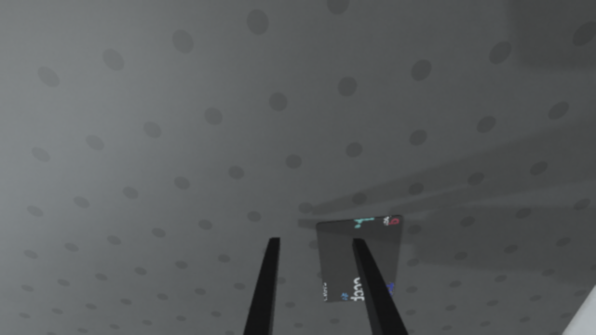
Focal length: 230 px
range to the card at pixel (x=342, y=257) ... 6 in
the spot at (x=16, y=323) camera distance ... 8 in
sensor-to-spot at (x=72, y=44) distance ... 4 in
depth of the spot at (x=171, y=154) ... 5 in
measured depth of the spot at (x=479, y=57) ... 4 in
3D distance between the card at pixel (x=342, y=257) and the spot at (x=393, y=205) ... 2 in
